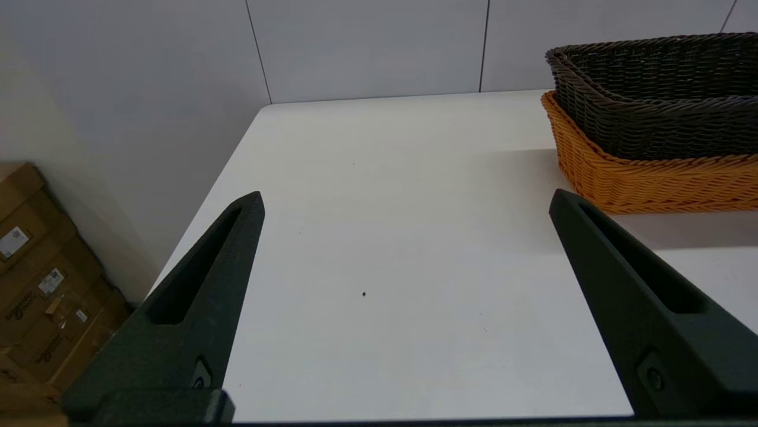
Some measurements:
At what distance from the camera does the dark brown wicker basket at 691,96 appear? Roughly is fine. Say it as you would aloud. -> forty-eight centimetres
